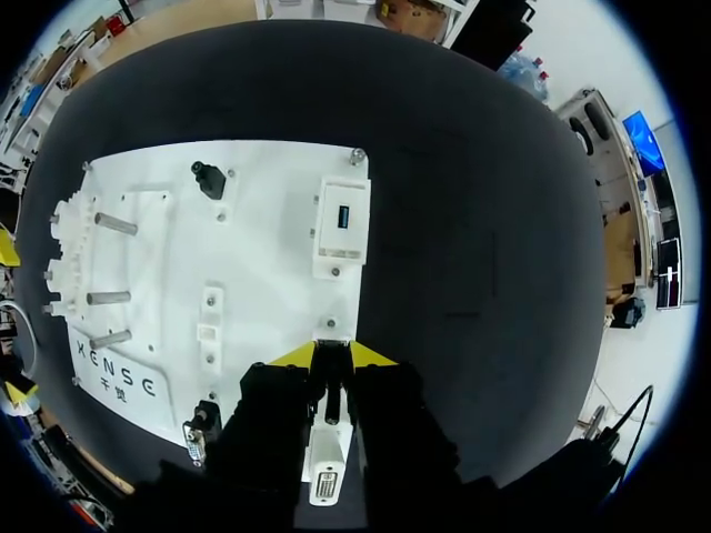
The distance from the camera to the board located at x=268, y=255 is 134 mm.
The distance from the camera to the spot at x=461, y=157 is 165 mm.
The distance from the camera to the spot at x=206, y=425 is 97 mm.
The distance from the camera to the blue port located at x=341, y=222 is 119 mm.
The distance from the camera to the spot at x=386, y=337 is 148 mm.
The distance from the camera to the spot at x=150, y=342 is 118 mm.
